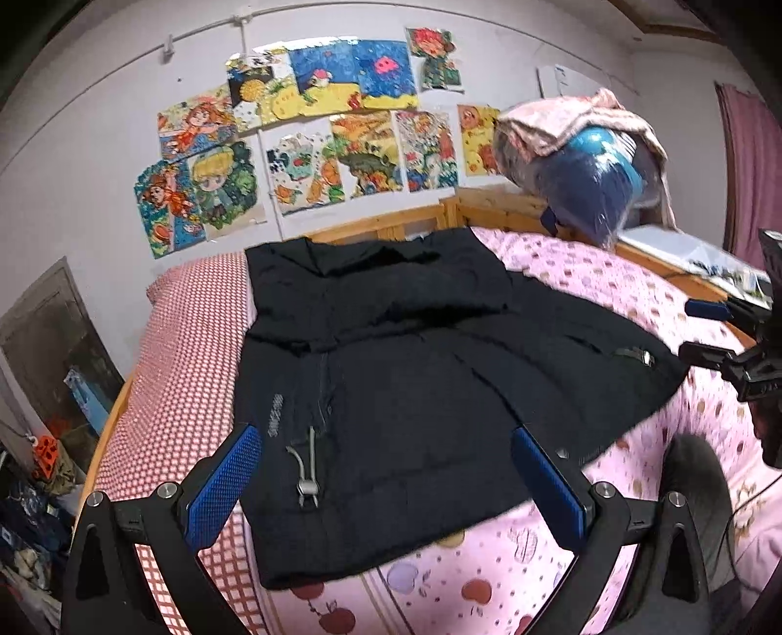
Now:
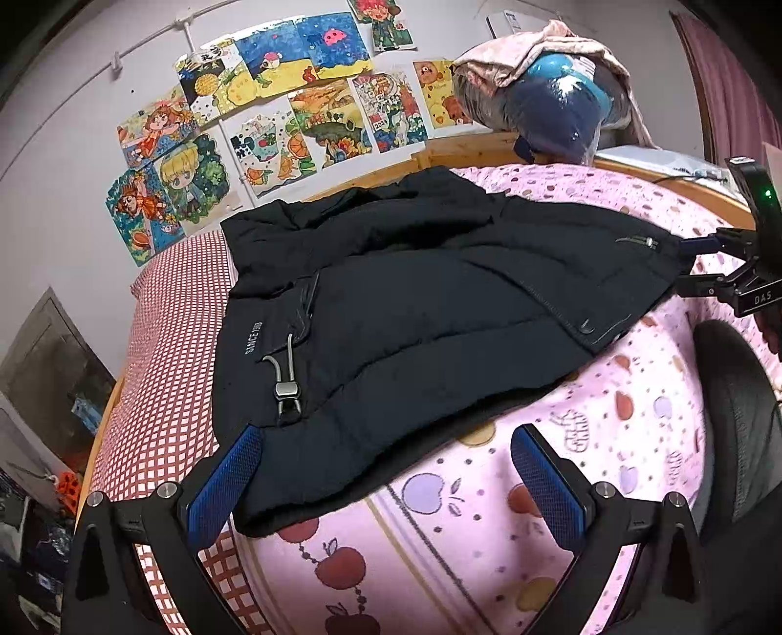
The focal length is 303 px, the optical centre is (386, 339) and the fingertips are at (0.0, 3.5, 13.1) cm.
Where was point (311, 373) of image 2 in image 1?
[329, 473]
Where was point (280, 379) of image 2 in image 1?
[303, 475]
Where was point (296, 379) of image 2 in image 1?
[316, 478]
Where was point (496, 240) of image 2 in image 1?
[503, 341]
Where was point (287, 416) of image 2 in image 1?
[305, 506]
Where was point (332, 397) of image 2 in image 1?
[346, 500]
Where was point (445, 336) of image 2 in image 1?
[444, 463]
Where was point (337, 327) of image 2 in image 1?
[355, 426]
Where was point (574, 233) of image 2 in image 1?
[578, 339]
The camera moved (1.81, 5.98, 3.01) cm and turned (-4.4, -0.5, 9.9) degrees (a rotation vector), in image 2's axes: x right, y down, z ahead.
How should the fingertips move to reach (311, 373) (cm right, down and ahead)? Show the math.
In image 1: (329, 473)
Lens distortion: too large to triangulate
Estimated depth ≈ 15.1 cm
Right of the camera = (x − centre x) × depth ÷ focal length = (311 − 386) × 15.1 ÷ 303 = -3.7 cm
Down from the camera = (y − centre y) × depth ÷ focal length = (373 − 339) × 15.1 ÷ 303 = 1.7 cm
Offset = (right, down, depth) − fingertips = (-3.7, 1.7, 15.1) − (0.0, 3.5, 13.1) = (-3.7, -1.8, 2.0) cm
Between the fingers? no
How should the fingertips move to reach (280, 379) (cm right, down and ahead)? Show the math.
In image 1: (303, 475)
Lens distortion: too large to triangulate
Estimated depth ≈ 15.0 cm
Right of the camera ≈ -5.5 cm
Down from the camera ≈ 2.0 cm
Offset = (right, down, depth) − fingertips = (-5.5, 2.0, 15.0) − (0.0, 3.5, 13.1) = (-5.5, -1.5, 1.9) cm
Between the fingers? no
